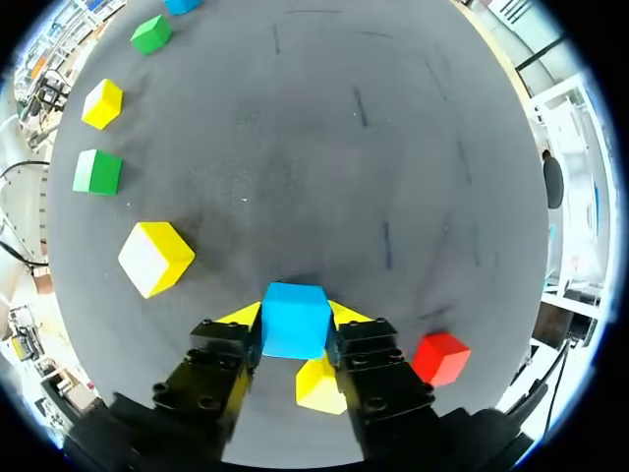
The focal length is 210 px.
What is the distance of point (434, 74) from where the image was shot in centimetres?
11.2

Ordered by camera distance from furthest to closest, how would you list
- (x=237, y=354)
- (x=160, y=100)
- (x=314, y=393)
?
(x=160, y=100)
(x=314, y=393)
(x=237, y=354)

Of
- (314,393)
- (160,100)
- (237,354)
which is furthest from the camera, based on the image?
(160,100)

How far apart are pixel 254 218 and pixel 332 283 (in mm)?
57

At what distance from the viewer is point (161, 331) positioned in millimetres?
114

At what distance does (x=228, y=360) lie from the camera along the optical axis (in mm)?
58

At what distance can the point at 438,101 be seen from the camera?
0.369ft

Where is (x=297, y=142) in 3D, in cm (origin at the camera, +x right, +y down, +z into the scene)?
(-0.2, -5.0, 11.2)

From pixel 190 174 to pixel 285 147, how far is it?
2.38 inches

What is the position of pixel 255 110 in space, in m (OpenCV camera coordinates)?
(-0.028, -0.073, 0.111)

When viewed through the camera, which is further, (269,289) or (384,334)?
(269,289)

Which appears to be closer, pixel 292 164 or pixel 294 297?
pixel 294 297

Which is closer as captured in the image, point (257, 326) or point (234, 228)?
point (257, 326)

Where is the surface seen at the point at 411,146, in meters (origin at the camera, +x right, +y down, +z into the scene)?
(0.071, -0.054, 0.113)

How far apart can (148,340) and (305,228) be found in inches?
6.02

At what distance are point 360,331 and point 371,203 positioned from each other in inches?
2.87

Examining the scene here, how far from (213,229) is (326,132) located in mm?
87

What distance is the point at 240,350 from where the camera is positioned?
60mm

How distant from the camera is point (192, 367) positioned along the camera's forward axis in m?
0.052

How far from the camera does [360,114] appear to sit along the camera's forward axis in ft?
0.368

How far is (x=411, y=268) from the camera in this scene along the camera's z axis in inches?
4.55

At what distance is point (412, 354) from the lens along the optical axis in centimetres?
11.7

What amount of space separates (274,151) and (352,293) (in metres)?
0.093
